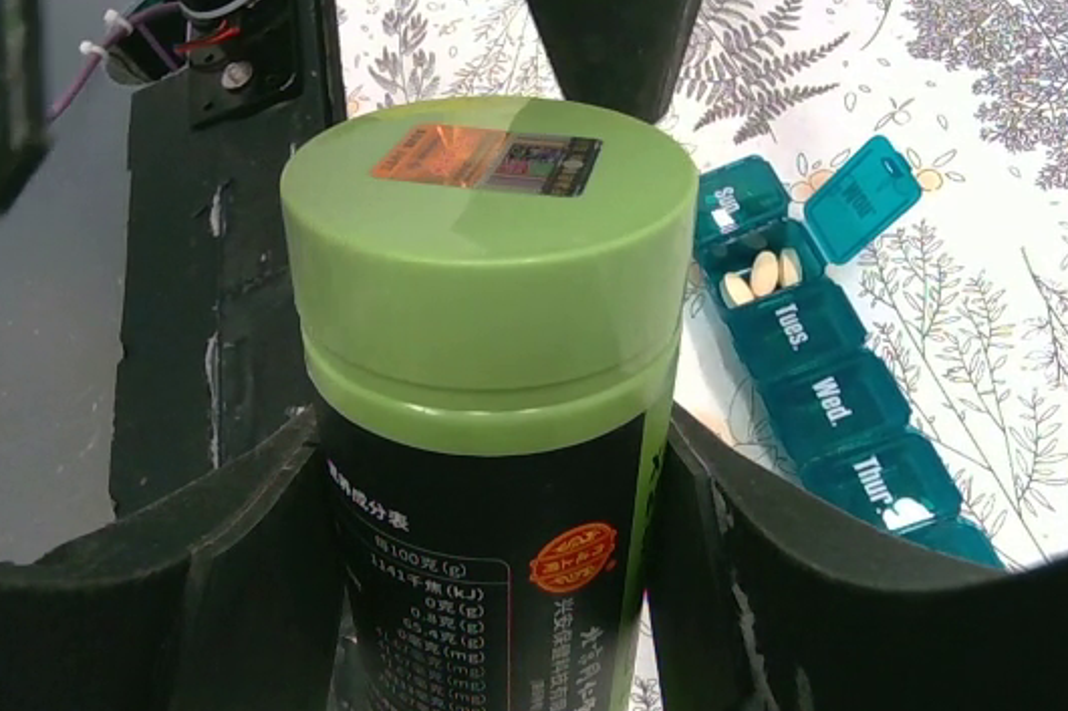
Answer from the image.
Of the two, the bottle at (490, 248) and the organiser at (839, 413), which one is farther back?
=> The organiser.
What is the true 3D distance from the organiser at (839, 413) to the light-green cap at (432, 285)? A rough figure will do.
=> Roughly 20 cm.
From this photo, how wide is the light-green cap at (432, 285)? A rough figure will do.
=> Roughly 4 cm.
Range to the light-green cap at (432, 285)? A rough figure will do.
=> Roughly 8 cm.
